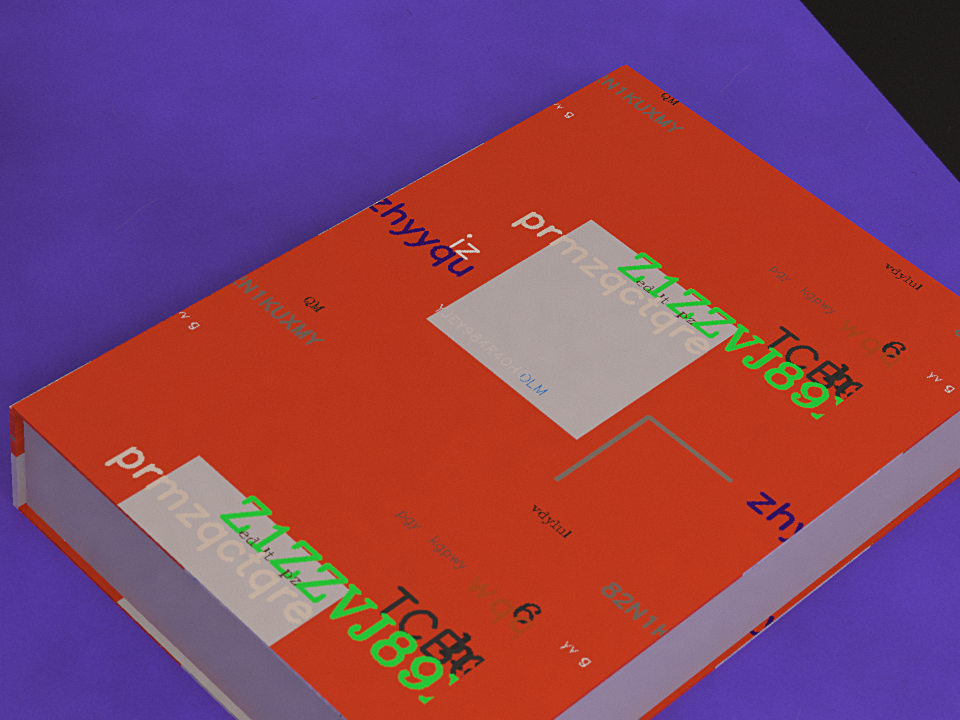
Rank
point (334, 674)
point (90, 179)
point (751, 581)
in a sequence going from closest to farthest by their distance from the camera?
point (334, 674)
point (751, 581)
point (90, 179)

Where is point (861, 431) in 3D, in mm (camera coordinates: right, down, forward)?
(87, 16, 544)

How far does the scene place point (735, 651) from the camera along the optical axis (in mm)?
538

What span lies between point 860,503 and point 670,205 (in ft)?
0.309

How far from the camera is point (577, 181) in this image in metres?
0.595

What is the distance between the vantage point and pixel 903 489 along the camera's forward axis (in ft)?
1.847

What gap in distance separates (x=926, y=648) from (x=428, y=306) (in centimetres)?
13.9

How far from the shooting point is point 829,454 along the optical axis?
1.766 ft

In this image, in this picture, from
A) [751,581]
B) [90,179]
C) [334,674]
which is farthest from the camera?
[90,179]

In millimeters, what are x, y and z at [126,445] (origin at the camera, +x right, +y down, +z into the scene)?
(-77, 19, 517)

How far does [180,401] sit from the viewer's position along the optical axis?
528mm

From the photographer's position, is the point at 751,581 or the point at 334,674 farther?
the point at 751,581

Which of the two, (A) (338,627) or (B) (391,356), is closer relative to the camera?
(A) (338,627)

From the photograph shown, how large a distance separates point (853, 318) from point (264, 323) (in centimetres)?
14.1

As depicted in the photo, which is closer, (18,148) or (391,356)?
(391,356)

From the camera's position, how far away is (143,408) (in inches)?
20.67

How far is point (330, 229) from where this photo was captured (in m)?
0.573

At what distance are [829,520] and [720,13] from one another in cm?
22.1

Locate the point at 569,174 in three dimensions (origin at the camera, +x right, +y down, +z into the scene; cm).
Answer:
(2.2, -4.6, 59.7)

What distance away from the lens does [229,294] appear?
553 millimetres

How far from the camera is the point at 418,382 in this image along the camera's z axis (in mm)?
540

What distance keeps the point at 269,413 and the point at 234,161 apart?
129 mm

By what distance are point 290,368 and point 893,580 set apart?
15.0 cm
